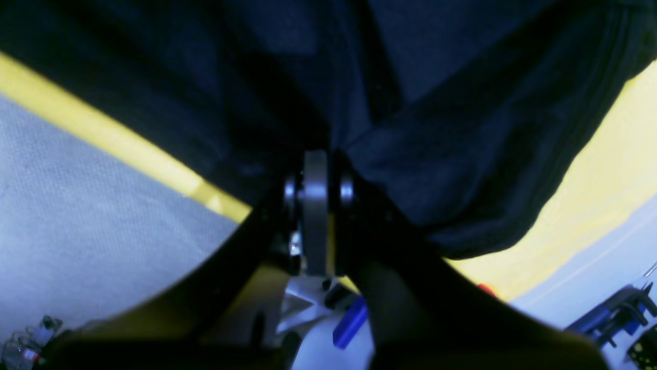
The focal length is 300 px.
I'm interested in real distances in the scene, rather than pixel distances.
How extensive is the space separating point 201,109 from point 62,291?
14.6 centimetres

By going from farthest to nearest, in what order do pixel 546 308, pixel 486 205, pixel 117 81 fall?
pixel 546 308 → pixel 486 205 → pixel 117 81

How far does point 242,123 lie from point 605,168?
0.24 metres

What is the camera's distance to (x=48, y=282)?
0.528 feet

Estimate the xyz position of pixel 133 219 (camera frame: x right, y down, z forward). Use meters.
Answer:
(-0.101, 0.018, 0.150)

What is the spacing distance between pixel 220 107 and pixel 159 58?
0.088 ft

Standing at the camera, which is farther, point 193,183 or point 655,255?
point 655,255

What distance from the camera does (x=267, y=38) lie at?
0.11 meters

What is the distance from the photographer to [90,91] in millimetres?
106

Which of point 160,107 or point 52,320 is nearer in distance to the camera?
point 160,107

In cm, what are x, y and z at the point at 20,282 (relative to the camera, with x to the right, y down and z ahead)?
(-16.9, 5.3, 15.7)

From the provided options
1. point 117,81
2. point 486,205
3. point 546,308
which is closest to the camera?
point 117,81

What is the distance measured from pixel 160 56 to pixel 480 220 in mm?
180

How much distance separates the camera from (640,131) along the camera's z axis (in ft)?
0.62

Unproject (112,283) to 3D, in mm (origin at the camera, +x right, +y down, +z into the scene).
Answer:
(-127, 58, 171)

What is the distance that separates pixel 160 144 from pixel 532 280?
0.990 feet

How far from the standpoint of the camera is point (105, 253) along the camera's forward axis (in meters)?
0.16

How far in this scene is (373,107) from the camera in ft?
0.45

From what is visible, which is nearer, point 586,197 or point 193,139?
point 193,139

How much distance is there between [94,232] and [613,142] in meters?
0.31

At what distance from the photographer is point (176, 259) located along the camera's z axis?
0.17m

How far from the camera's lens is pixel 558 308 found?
30.8 centimetres

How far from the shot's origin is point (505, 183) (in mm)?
169
